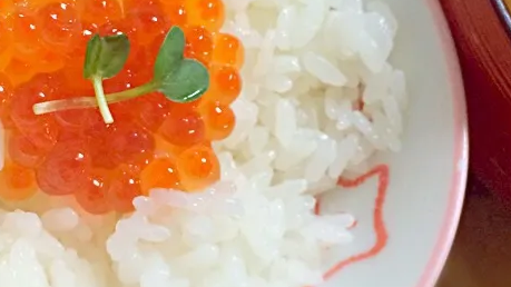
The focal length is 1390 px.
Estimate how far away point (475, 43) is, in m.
0.209
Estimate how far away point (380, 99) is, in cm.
21.9
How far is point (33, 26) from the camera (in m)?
0.203
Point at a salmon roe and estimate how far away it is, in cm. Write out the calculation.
Pixel: (51, 68)
Endpoints: (2, 121), (225, 19)
Apparent span = sqrt((225 - 2)^2 + (121 - 19)^2) = 245 px
Real span: about 3.6 cm
Distance from the camera = focal length * real span / apparent span = 1390 * 3.6 / 245 = 20.4 cm
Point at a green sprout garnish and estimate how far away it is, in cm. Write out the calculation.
Pixel: (112, 62)
Endpoints: (32, 109), (202, 65)
Apparent span = sqrt((202 - 32)^2 + (109 - 65)^2) = 176 px
Real span: about 2.5 cm
Distance from the camera = focal length * real span / apparent span = 1390 * 2.5 / 176 = 19.7 cm
